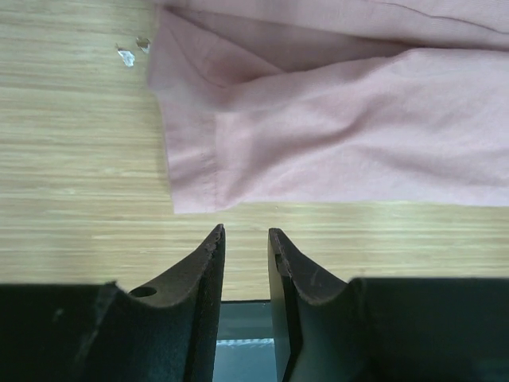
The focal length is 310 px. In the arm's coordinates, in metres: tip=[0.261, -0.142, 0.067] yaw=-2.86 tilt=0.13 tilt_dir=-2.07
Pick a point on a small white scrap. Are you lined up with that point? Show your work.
Small white scrap: at (126, 55)
Where the gripper would land: (240, 155)
Error right in the image ≈ -0.051 m
Error up in the image ≈ 0.063 m
Image right, in the arm's axes = (cos(yaw), sin(yaw)) = (cos(-2.86), sin(-2.86)) = (-0.961, -0.278)
Image up, in the arm's axes = (-sin(yaw), cos(yaw)) = (0.278, -0.961)
Move = error right × image right + error up × image up = -0.051 × (-0.961, -0.278) + 0.063 × (0.278, -0.961) = (0.067, -0.046) m
Goal = tip + move = (0.261, -0.142) + (0.067, -0.046) = (0.328, -0.188) m
Distance to move = √(0.067² + (-0.046)²) = 0.081 m
Lined up (within 0.02 m)? 0.081 ≥ 0.02, so no
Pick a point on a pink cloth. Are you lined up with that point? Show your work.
Pink cloth: at (290, 99)
Where the gripper would land: (240, 155)
Error right in the image ≈ 0.027 m
Error up in the image ≈ 0.038 m
Image right, in the arm's axes = (cos(yaw), sin(yaw)) = (cos(-2.86), sin(-2.86)) = (-0.961, -0.278)
Image up, in the arm's axes = (-sin(yaw), cos(yaw)) = (0.278, -0.961)
Move = error right × image right + error up × image up = 0.027 × (-0.961, -0.278) + 0.038 × (0.278, -0.961) = (-0.015, -0.044) m
Goal = tip + move = (0.261, -0.142) + (-0.015, -0.044) = (0.246, -0.186) m
Distance to move = √((-0.015)² + (-0.044)²) = 0.046 m
Lined up (within 0.02 m)? 0.046 ≥ 0.02, so no
